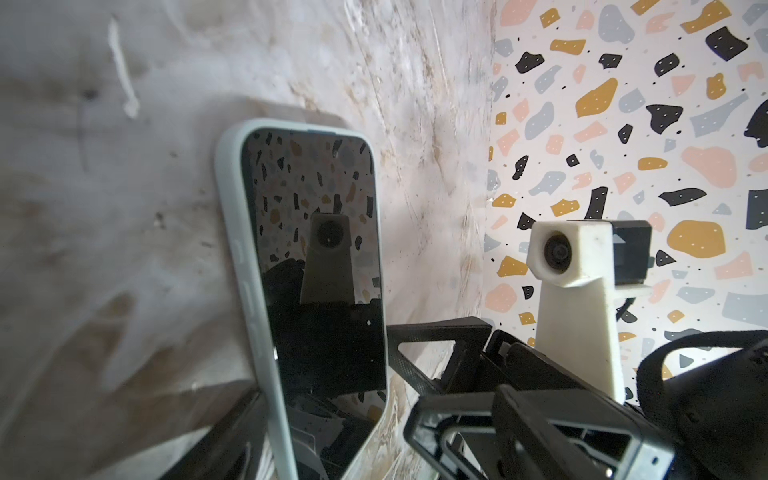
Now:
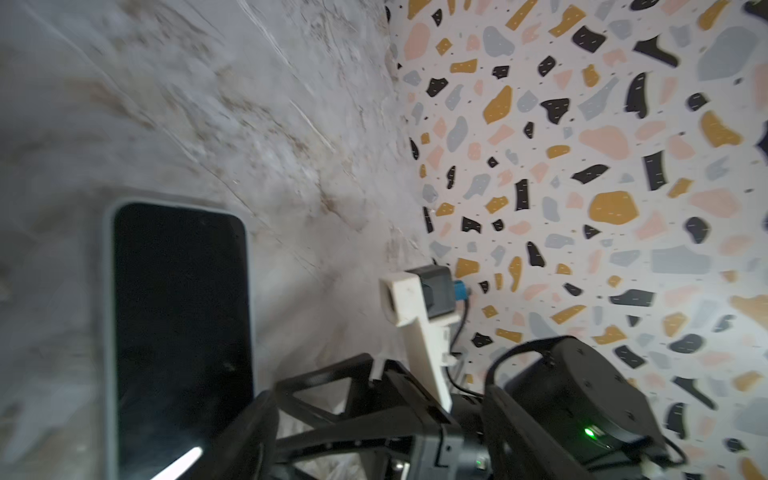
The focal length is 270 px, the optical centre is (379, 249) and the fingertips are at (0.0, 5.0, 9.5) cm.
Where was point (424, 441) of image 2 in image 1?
[639, 447]
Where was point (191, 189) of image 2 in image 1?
[344, 64]
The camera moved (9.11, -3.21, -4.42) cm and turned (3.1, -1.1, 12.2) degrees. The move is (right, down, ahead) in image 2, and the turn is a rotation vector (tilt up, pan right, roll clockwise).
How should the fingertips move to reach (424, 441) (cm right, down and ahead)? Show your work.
In image 1: (639, 447)
Lens distortion: small
Without the rotation = (639, 447) rotated by (-3.1, 1.1, -12.2) degrees = (699, 410)
Parallax in x = 699 - 424 = 275 px
Pixels from centre = 699 - 379 = 320 px
Depth = (focal length * move right - pixels from centre * move ahead) / parallax = (270 * 9.11 - 320 * (-4.42)) / 275 = (2459.7 - (-1414.4)) / 275 = 3874.1 / 275 = 14.1 cm
Right of the camera ~ 2.3 cm
Down from the camera ~ 9.4 cm
Offset = (right, down, depth) - fingertips = (2.3, 9.4, 14.1) - (0.0, 5.0, 9.5) = (2.3, 4.4, 4.6) cm
Between the fingers? no
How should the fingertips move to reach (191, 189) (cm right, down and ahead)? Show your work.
In image 1: (344, 64)
Lens distortion: small
Without the rotation = (344, 64) rotated by (-3.1, 1.1, -12.2) degrees = (315, 96)
Parallax in x = 315 - 191 = 124 px
Pixels from centre = 315 - 379 = -64 px
Depth = (focal length * move right - pixels from centre * move ahead) / parallax = (270 * 9.11 - (-64) * (-4.42)) / 124 = (2459.7 - 282.88) / 124 = 2176.82 / 124 = 17.6 cm
Right of the camera ~ -12.3 cm
Down from the camera ~ -3.7 cm
Offset = (right, down, depth) - fingertips = (-12.3, -3.7, 17.6) - (0.0, 5.0, 9.5) = (-12.3, -8.7, 8.1) cm
Between the fingers? no
